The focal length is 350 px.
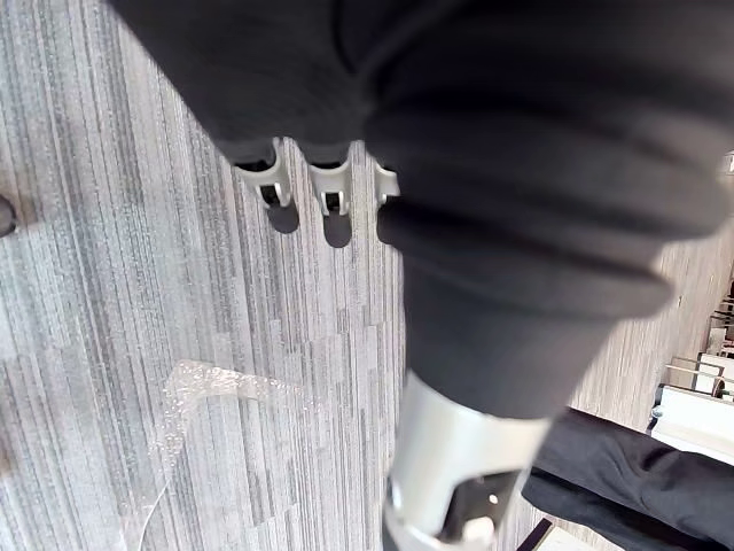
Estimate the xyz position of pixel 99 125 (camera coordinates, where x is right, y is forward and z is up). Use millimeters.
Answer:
(-363, 452, 211)

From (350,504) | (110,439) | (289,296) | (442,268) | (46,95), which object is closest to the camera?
(442,268)

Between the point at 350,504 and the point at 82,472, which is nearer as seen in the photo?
the point at 82,472

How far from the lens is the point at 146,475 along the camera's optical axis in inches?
22.80

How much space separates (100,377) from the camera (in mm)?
507

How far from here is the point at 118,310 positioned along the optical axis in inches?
20.03

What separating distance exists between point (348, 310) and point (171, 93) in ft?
1.667

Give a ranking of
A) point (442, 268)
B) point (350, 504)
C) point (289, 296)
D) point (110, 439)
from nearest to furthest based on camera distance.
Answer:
point (442, 268) < point (110, 439) < point (289, 296) < point (350, 504)

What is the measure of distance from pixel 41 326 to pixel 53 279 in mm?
63

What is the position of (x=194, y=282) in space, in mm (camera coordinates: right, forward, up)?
(-304, 579, 6)

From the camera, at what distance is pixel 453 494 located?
63mm

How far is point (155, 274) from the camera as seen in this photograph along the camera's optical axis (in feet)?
1.757

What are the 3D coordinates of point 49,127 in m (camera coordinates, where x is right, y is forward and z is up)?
(-0.398, 0.417, 0.194)

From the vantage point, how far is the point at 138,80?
0.473m

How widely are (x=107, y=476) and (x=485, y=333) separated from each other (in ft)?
2.337

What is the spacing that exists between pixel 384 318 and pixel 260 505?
49.3cm

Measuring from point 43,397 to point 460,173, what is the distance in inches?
25.18

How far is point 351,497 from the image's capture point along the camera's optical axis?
92.4cm

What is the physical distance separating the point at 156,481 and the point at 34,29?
666 millimetres

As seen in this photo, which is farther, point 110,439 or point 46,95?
point 110,439

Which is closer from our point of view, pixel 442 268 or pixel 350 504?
pixel 442 268

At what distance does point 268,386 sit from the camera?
2.311 ft

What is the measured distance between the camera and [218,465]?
2.173 ft
